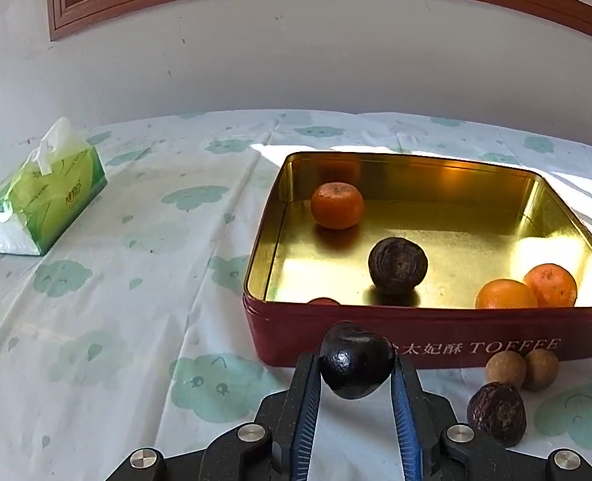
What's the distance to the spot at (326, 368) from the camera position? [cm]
11.0 centimetres
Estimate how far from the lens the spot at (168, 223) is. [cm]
31.4 centimetres
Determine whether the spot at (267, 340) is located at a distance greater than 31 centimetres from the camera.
nope
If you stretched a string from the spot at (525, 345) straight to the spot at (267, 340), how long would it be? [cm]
14.4 centimetres
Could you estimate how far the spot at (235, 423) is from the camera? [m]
0.165 metres
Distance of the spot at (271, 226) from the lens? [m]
0.248 metres
